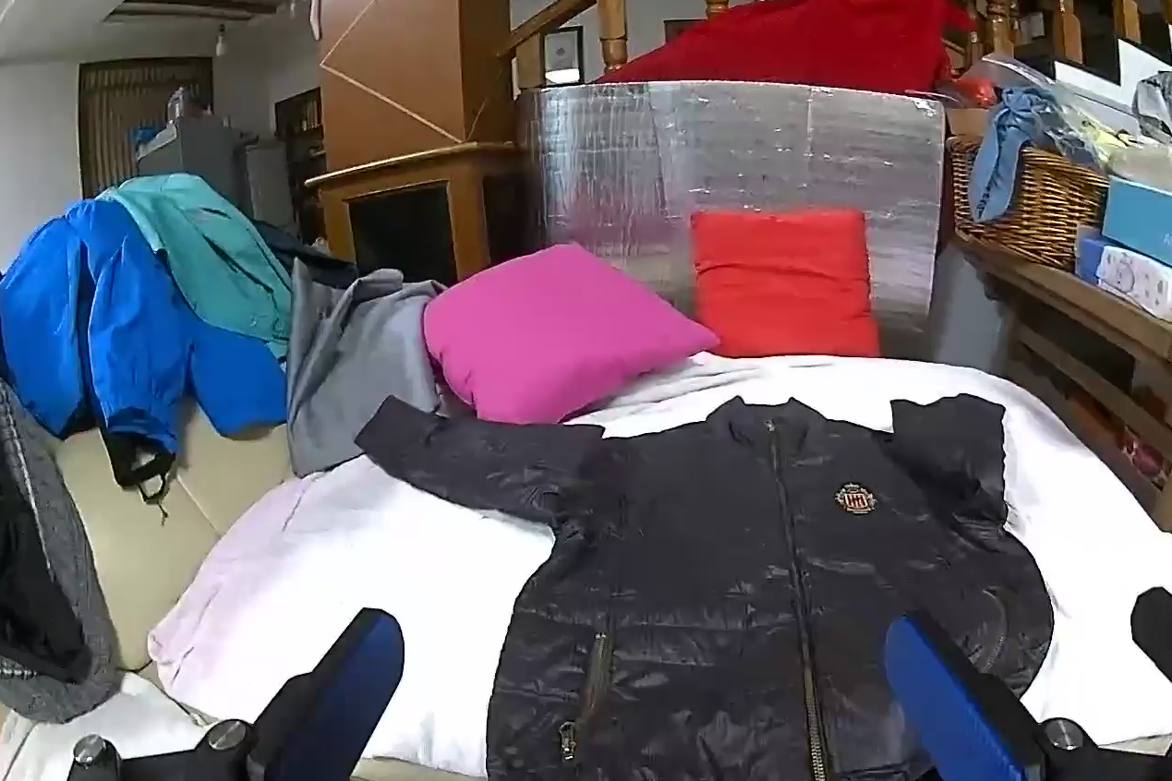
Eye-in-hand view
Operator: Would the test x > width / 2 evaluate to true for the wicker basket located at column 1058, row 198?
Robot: Yes
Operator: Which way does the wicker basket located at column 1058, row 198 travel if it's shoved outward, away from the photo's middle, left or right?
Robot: Right
